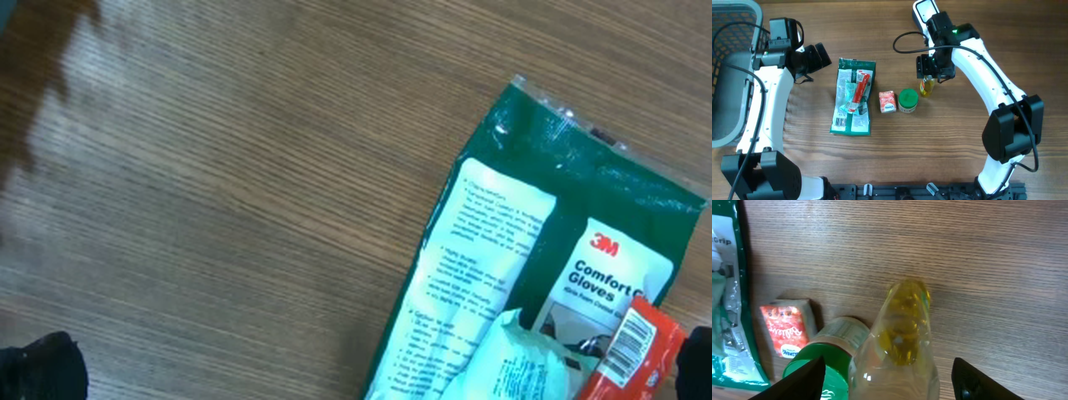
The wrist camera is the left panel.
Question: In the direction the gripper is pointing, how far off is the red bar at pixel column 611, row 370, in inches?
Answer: The forward distance from the fingertips along the gripper's pointing direction to the red bar at pixel column 611, row 370 is 4.2 in.

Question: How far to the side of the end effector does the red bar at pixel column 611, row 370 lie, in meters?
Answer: Laterally, the red bar at pixel column 611, row 370 lies away from the gripper tips by 0.097 m to the right.

